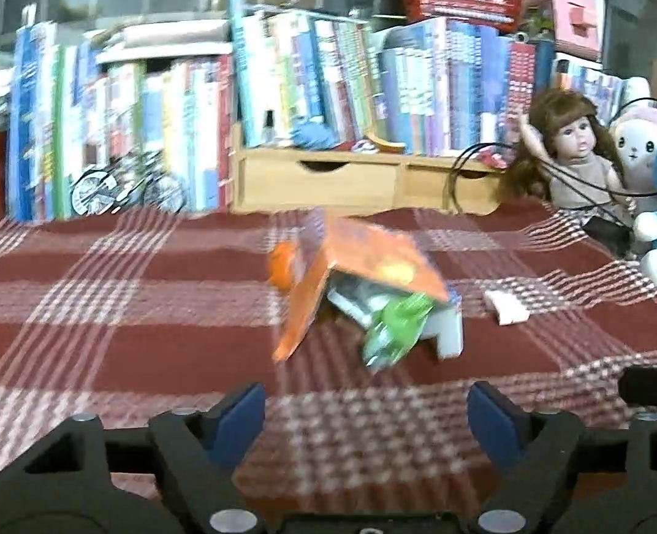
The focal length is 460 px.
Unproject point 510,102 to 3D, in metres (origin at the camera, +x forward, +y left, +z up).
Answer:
(0.708, -0.307, 0.287)

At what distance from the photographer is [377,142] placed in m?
0.692

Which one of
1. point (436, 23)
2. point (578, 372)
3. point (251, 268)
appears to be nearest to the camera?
point (578, 372)

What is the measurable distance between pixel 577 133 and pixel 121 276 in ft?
2.049

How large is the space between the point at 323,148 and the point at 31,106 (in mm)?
456

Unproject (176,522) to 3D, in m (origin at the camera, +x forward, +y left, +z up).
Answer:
(0.057, 0.023, -0.037)

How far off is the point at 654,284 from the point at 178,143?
0.669 meters

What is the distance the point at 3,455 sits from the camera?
0.186m

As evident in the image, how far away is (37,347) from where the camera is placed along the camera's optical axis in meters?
0.283

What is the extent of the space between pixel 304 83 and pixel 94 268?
434 millimetres

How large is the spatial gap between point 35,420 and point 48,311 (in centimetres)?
14.0

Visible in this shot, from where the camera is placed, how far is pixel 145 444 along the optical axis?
0.286ft

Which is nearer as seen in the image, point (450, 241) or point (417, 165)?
point (450, 241)

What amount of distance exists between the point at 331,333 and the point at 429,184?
0.436 m

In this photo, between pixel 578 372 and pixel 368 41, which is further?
pixel 368 41

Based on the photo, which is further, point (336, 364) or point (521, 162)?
point (521, 162)

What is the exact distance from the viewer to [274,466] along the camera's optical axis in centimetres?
21.3

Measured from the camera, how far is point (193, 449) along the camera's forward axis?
0.081 meters

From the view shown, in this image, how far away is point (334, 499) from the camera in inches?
7.66

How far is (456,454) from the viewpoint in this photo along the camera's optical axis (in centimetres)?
22.2

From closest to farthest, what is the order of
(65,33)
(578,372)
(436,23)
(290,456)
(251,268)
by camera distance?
(290,456) → (578,372) → (251,268) → (65,33) → (436,23)

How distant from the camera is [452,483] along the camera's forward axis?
20.4 cm

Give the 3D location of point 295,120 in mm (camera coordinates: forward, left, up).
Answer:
(682, 54, 226)
